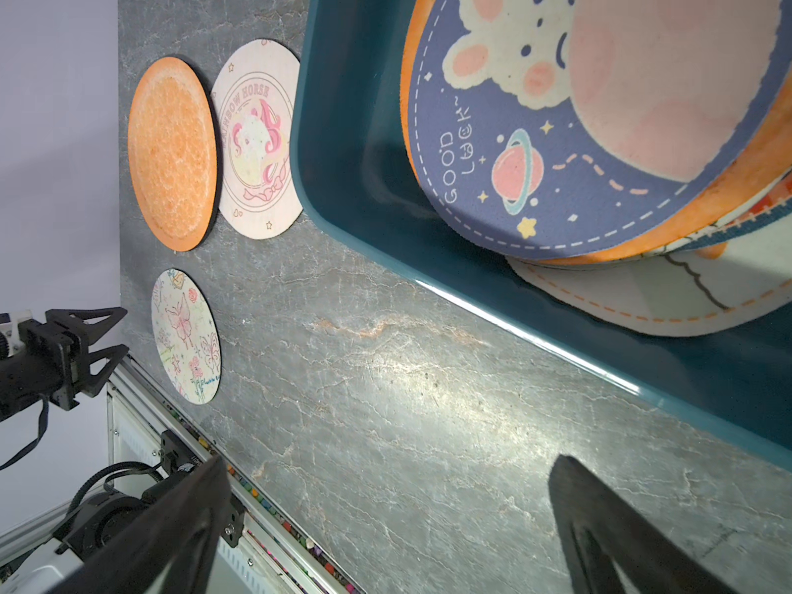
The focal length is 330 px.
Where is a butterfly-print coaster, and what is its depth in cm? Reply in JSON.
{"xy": [182, 322], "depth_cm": 46.6}
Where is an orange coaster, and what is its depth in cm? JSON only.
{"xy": [173, 149], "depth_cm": 41.0}
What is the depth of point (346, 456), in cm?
33.4
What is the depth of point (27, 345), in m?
0.380
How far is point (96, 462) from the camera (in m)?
0.701
